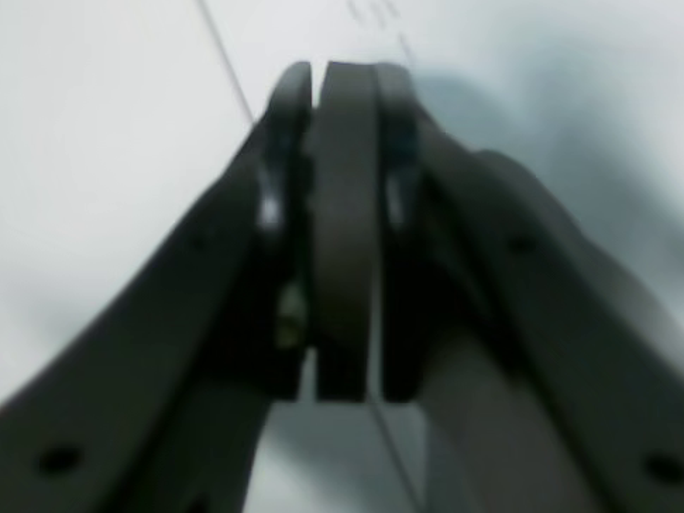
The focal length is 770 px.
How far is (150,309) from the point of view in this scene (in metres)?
0.076

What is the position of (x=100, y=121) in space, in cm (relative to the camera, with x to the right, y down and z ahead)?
(-5.6, -3.2, 17.9)

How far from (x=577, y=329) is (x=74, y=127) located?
143 mm

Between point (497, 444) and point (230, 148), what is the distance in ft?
0.346

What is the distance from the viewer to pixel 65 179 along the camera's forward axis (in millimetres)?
184

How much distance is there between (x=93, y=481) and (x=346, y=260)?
39 mm

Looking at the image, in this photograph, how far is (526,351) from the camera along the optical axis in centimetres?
7.0

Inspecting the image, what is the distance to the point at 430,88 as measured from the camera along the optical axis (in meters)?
0.151

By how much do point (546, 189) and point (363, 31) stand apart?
4.9 centimetres

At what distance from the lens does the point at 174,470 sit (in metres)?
0.067

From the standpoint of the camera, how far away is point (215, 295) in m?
0.078

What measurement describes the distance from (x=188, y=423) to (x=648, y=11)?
4.48 inches

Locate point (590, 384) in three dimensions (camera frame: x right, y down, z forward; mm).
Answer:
(21, 11, 67)

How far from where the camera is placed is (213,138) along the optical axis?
6.65 inches

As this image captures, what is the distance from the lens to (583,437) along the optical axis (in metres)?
0.062

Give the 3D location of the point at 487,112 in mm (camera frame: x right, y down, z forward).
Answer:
(28, -28, 149)

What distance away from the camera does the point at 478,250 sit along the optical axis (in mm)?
83
